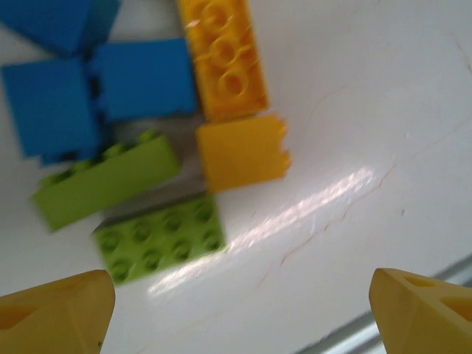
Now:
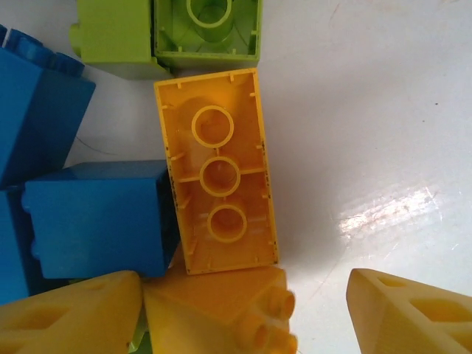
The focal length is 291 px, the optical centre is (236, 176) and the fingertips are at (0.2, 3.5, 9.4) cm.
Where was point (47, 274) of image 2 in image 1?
[114, 115]
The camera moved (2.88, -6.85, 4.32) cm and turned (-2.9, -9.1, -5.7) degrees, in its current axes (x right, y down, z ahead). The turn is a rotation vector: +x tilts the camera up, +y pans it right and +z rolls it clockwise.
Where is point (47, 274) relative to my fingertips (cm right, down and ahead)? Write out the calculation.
In image 1: (114, 115)
Lens distortion: small
Corrected for the turn = (114, 115) rotated by (2.9, 9.1, 5.7) degrees = (171, 94)
Shift in y = 94 − 274 = -180 px
Pixels from centre = 94 − 176 = -82 px
Depth = (focal length × move down − pixels from centre × move ahead) ÷ shift = (291 × (-6.85) − (-82) × 4.32) ÷ (-180) = (-1993.35 − (-354.24)) ÷ (-180) = -1639.11 ÷ (-180) = 9.1 cm
Right of the camera = (x − centre x) × depth ÷ focal length = (47 − 236) × 9.1 ÷ 291 = -5.9 cm
Down from the camera = (y − centre y) × depth ÷ focal length = (274 − 176) × 9.1 ÷ 291 = 3.1 cm
Offset = (right, down, depth) − fingertips = (-5.9, 3.1, 9.1) − (0.2, 3.5, 9.4) = (-6.1, -0.4, -0.3) cm
Between the fingers? no
